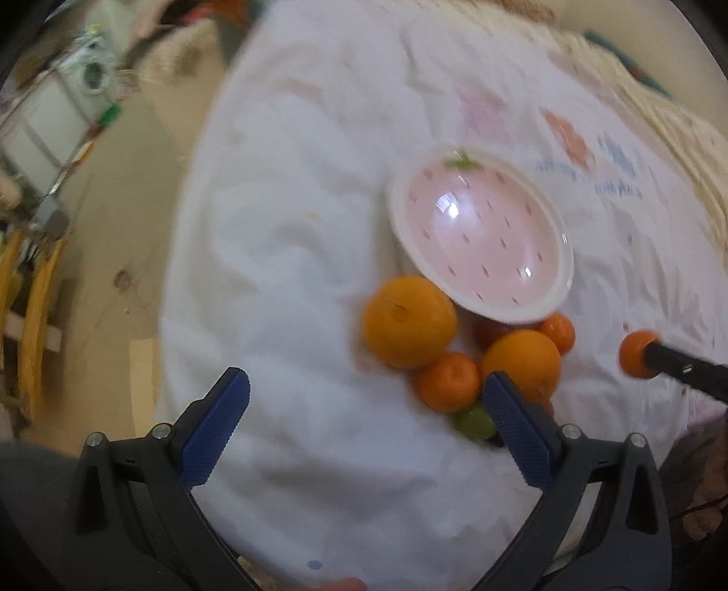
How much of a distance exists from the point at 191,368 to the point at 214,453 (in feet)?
0.471

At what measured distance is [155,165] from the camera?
0.906 meters

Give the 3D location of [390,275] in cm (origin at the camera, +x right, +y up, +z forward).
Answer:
(2.0, 1.3, 22.0)

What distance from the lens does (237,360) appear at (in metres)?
0.172

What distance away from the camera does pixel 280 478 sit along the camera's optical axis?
147 mm

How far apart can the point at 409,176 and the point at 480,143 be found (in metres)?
0.145

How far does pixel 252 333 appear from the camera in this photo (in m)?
0.179

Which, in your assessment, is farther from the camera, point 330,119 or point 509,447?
point 330,119

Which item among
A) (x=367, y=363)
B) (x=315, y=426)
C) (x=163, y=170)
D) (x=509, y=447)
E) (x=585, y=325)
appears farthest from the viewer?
(x=163, y=170)

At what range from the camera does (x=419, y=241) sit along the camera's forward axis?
23.7cm

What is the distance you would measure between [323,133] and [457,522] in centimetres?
37.7

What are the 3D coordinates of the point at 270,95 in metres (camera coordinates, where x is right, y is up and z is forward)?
(-0.121, 0.249, 0.276)

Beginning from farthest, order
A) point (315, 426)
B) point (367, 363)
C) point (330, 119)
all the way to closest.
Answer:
1. point (330, 119)
2. point (367, 363)
3. point (315, 426)

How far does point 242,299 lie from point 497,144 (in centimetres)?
35.2

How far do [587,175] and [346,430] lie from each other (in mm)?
469

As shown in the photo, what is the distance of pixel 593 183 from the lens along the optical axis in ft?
0.993

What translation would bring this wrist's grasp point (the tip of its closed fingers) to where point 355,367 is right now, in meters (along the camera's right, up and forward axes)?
(-0.007, -0.017, 0.058)

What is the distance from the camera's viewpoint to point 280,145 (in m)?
0.247

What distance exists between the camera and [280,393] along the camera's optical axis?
16.7 centimetres

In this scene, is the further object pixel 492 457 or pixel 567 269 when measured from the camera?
pixel 567 269

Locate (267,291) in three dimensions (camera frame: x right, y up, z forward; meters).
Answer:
(-0.070, 0.001, 0.193)

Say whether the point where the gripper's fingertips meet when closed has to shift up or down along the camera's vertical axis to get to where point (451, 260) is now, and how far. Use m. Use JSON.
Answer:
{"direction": "up", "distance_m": 0.063}

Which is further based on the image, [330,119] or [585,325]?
[330,119]

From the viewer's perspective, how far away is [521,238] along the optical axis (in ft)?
0.855

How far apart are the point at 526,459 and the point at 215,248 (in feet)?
0.797

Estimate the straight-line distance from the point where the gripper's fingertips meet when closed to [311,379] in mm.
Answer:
63

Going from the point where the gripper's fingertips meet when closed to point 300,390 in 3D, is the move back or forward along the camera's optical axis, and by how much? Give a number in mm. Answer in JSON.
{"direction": "forward", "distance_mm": 41}
